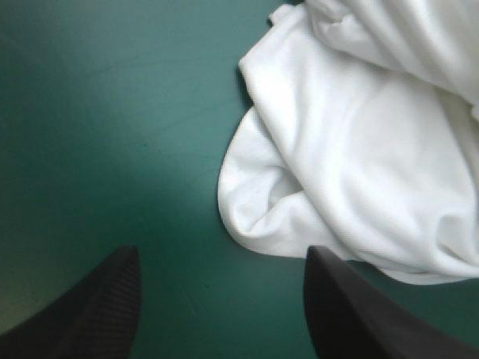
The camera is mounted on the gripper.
1. Tell me how the hand must move, in its own frame, to be at the cloth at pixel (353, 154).
0.068 meters to the right; 0.007 meters up; 0.093 meters forward.
